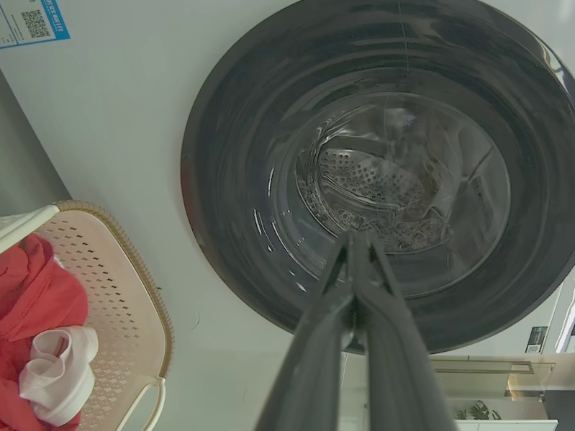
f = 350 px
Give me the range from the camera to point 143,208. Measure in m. around 0.525 metres
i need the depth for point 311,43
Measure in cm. around 33.3 centimetres
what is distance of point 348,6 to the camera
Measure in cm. around 31.0 centimetres
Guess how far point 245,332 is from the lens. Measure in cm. around 60.6 centimetres
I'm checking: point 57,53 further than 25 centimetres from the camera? yes
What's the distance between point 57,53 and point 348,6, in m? around 0.339 metres
